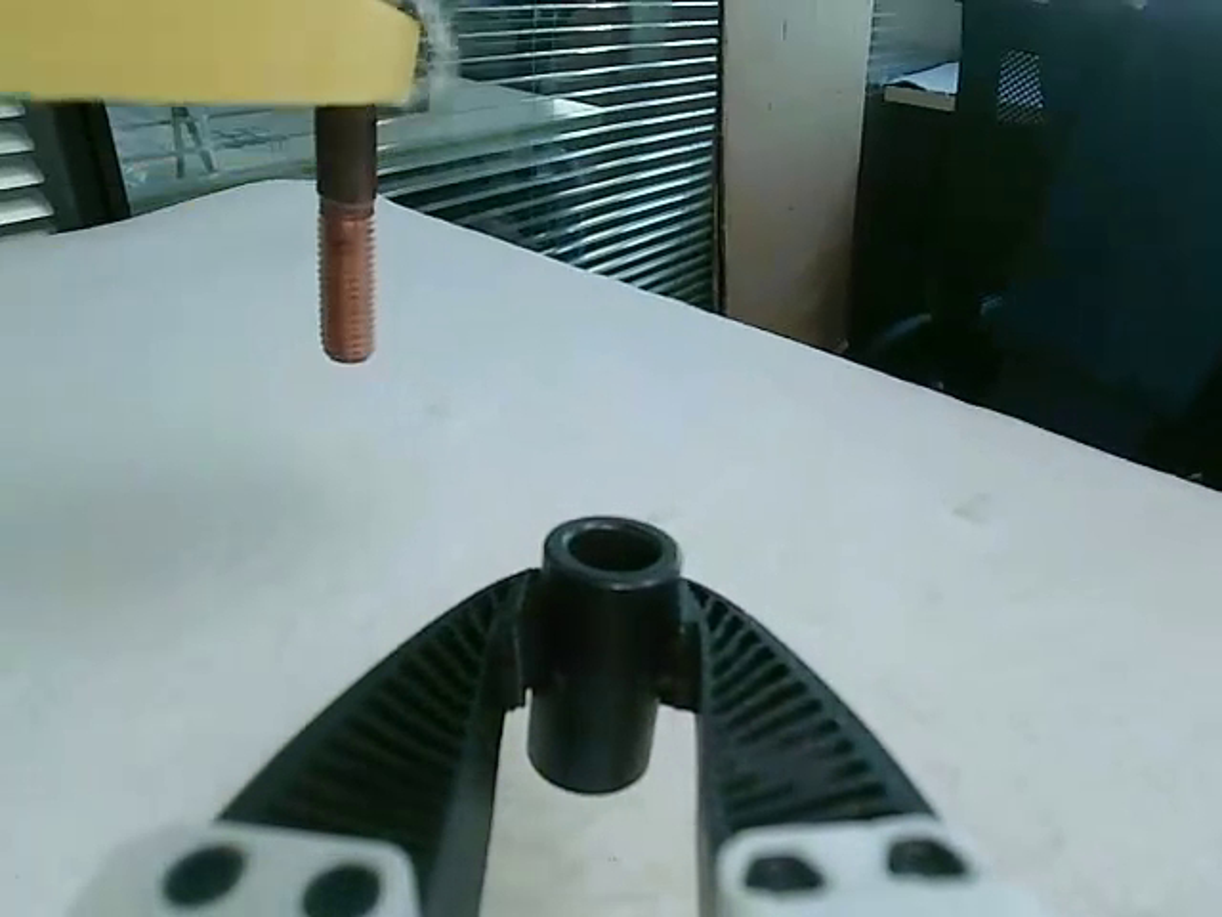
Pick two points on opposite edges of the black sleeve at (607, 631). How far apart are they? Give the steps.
Actual span ≈ 4.2 cm
Endpoints: (601, 519), (616, 790)
Span in the image = √((616 - 601)² + (790 - 519)²) = 271 px
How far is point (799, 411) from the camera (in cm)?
45.6
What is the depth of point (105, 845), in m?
0.220
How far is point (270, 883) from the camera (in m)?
0.071
